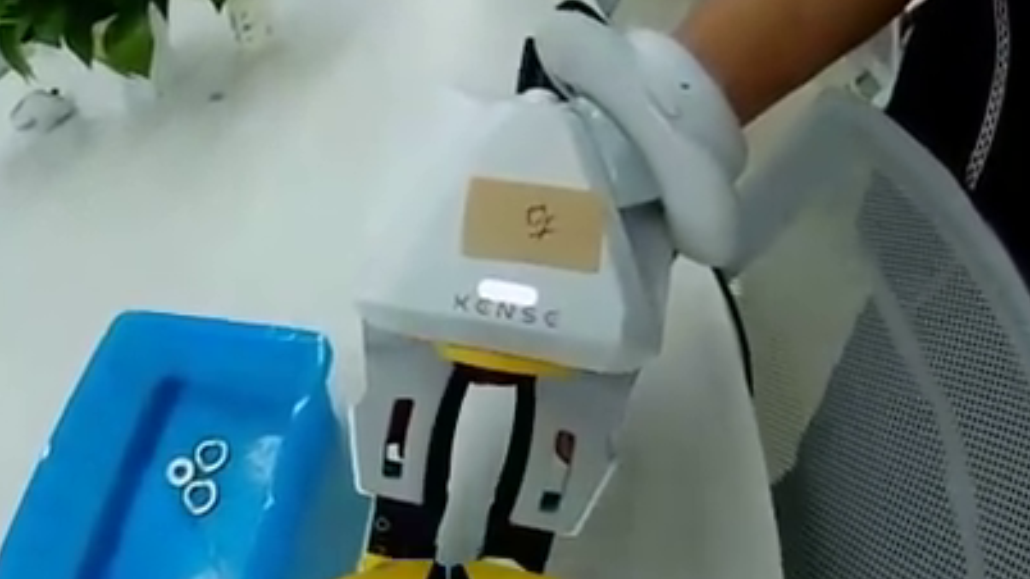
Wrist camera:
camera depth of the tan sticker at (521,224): 99 millimeters.
